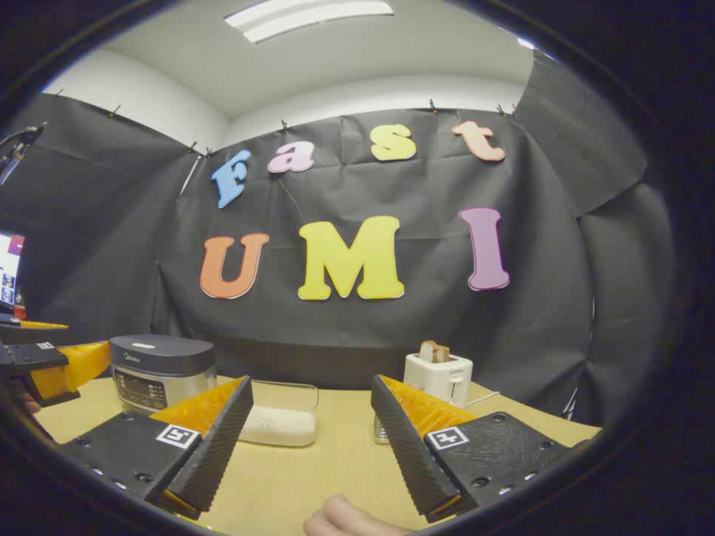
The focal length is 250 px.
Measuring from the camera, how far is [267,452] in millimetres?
288

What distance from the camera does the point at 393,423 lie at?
0.323ft

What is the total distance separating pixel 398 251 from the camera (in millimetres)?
756

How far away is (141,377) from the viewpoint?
244mm

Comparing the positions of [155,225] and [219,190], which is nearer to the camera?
[155,225]

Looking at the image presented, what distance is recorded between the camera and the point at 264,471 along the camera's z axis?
0.746 ft

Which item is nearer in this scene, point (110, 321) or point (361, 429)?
point (361, 429)

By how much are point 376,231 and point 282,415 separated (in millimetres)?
651

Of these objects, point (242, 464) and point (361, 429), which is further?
point (361, 429)

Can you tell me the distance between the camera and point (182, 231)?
958 mm

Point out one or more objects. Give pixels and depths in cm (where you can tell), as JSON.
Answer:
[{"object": "rice box", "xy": [280, 417], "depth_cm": 33.3}, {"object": "holder", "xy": [380, 430]}, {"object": "rice cooker", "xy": [161, 372], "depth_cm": 26.9}]

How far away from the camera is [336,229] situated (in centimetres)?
82.8

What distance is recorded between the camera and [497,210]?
0.73m

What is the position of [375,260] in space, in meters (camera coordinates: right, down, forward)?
(0.056, -0.027, 0.763)

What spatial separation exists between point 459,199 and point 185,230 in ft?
3.91

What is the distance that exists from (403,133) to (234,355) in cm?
125.1

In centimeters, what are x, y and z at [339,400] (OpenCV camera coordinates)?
(-3.6, 43.4, 61.9)

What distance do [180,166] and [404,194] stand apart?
4.165ft
